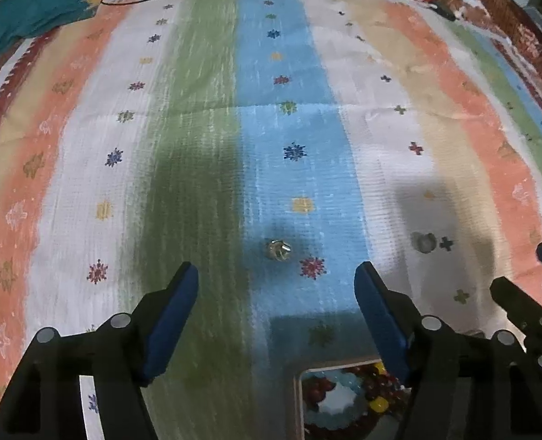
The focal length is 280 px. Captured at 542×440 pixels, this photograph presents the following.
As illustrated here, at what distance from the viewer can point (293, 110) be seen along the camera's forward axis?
0.30 m

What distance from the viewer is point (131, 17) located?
0.37 meters

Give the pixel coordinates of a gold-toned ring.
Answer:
[279, 249]

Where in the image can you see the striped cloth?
(198,125)

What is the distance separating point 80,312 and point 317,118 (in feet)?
1.01

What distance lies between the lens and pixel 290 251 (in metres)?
0.23

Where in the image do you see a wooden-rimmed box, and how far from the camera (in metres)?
(301,407), 0.134 metres

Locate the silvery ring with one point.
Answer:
[425,242]

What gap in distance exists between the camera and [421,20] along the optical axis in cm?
44.5

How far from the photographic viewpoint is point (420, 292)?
225 millimetres

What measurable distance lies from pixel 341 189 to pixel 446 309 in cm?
15.6

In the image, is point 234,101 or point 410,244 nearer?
point 410,244

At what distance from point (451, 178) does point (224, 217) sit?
10.09 inches

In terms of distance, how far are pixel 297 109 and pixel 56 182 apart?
0.931ft

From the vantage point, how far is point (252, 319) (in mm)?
208

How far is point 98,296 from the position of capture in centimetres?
19.9

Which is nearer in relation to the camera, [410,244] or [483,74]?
[410,244]

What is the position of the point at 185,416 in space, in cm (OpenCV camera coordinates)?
(-6.5, 15.1, 16.8)

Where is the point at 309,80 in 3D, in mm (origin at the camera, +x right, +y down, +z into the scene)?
(48, -174, 318)

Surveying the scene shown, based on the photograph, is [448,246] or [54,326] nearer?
[54,326]

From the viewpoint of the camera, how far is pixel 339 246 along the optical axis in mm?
240
